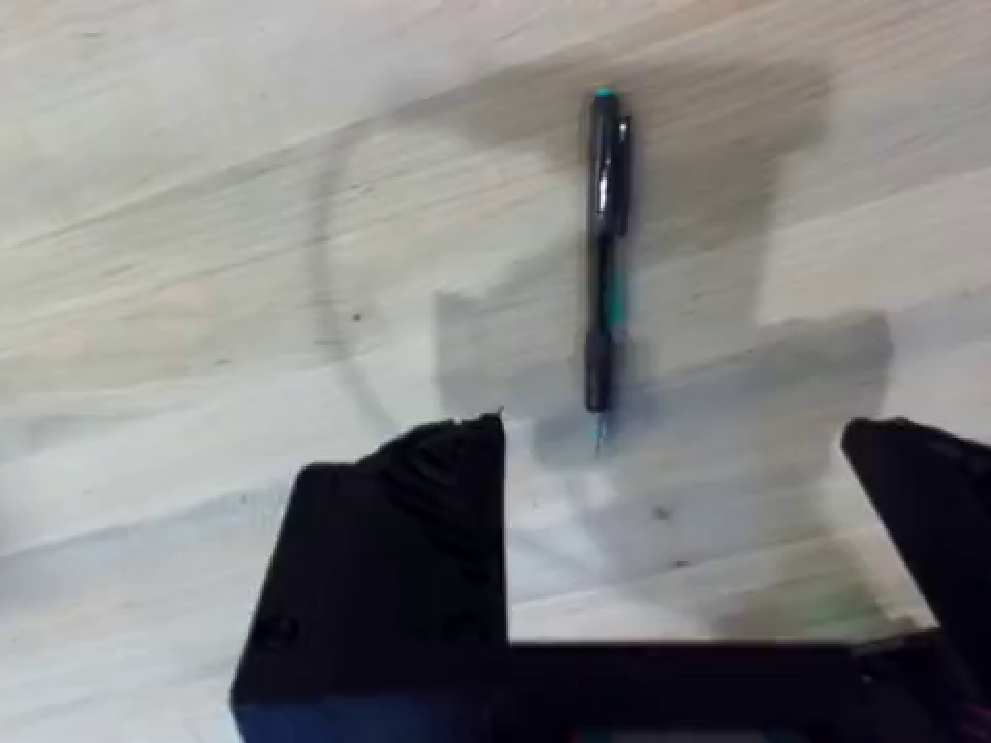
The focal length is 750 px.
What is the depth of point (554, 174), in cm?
30.6
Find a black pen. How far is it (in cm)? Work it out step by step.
Location: (610, 124)
Opposite edges: (604, 438), (610, 89)
Span in the image = sqrt((610 - 604)**2 + (438 - 89)**2) = 349 px
Physical span ~ 14.5 cm
Distance = focal length * physical span / span in the image = 750 * 14.5 / 349 = 31.2 cm
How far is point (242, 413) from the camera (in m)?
0.349
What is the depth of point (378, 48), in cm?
30.0
